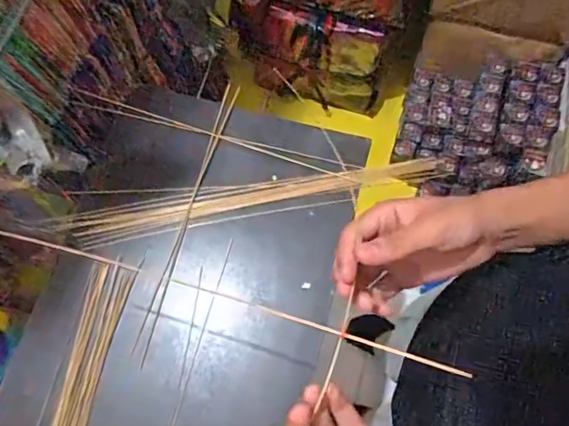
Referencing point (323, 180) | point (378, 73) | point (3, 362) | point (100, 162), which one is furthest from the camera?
point (378, 73)

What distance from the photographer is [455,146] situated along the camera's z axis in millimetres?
1348

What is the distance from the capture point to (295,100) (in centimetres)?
159.9

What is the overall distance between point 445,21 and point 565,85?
36.1 cm

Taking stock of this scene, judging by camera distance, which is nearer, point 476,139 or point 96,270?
point 96,270

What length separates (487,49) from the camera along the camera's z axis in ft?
4.404

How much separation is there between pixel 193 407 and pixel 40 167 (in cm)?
44.1

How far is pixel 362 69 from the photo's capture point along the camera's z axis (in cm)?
138.2

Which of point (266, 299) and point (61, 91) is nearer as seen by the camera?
point (266, 299)

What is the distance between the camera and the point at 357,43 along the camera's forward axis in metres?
1.287

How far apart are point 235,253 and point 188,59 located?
691 millimetres

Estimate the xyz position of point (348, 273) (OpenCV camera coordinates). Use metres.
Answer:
(0.049, 0.046, 0.375)

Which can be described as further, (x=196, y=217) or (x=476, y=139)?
(x=476, y=139)

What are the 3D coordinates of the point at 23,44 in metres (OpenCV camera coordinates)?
(-0.383, -0.247, 0.717)

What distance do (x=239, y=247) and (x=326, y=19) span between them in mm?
805

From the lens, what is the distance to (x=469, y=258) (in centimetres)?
43.0

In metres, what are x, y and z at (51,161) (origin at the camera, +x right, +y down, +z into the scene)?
(-0.365, -0.082, 0.768)

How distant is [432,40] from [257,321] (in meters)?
1.027

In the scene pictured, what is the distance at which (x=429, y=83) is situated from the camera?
1459 millimetres

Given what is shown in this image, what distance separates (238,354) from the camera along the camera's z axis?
66.0 cm

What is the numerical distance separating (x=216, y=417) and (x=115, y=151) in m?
0.511

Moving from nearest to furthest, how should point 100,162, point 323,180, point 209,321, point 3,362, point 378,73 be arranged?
point 209,321 → point 323,180 → point 100,162 → point 3,362 → point 378,73

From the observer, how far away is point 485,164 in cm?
132.0
